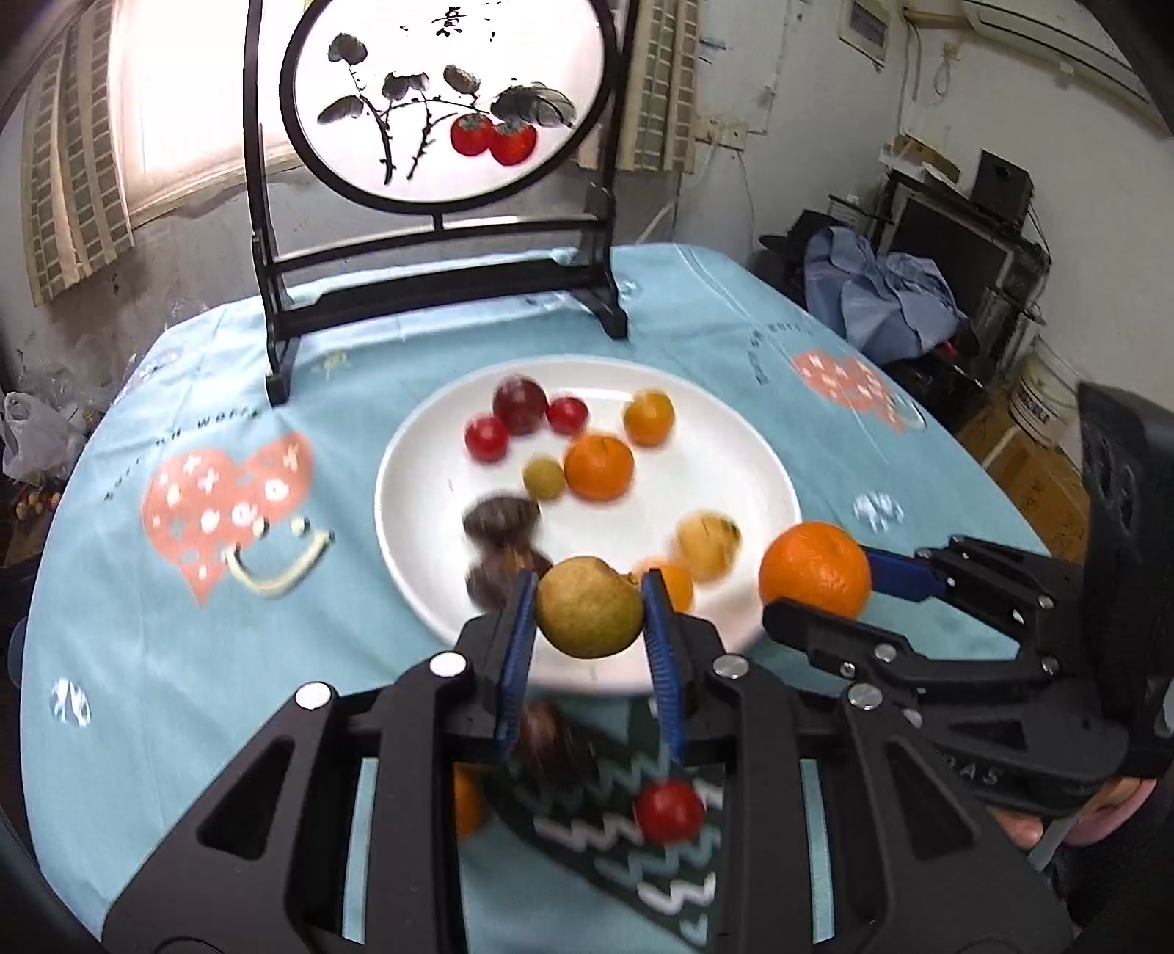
[request] need width of the green-yellow fruit at [588, 610]
A. 2.7 cm
B. 1.6 cm
[reply] A
[request] How far is the white oval plate at [715, 461] away from the red tomato at [670, 813]?
A. 11.1 cm
B. 23.5 cm
[reply] B
